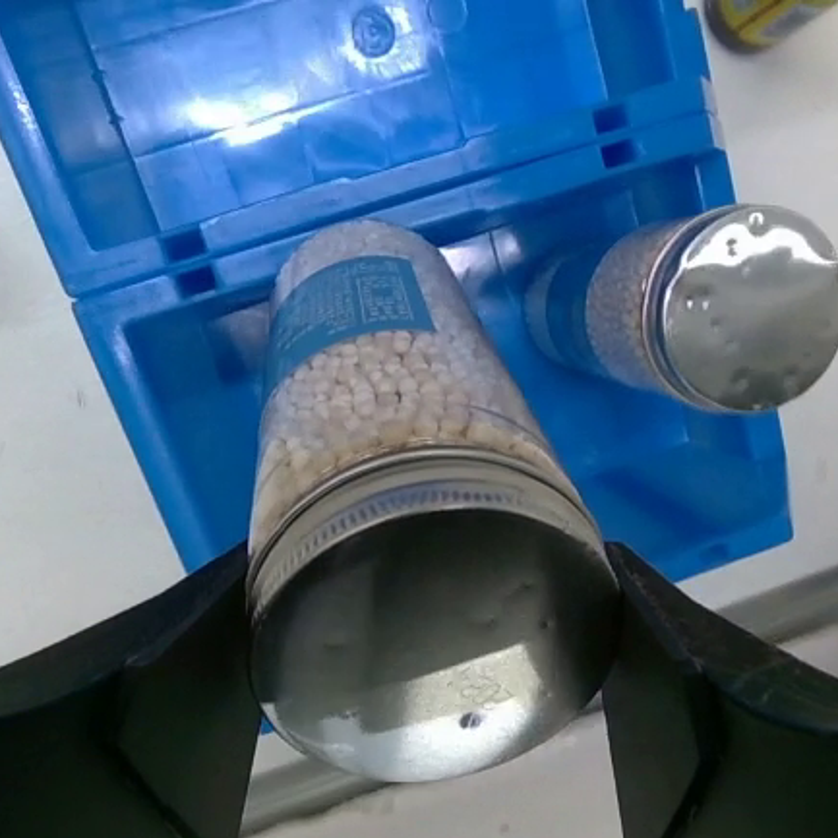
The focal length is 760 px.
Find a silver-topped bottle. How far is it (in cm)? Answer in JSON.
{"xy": [717, 310], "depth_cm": 20.7}
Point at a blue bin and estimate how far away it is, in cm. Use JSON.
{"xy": [182, 136], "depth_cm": 30.6}
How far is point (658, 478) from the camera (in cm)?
34.7
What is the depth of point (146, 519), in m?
0.346
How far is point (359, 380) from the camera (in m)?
0.136
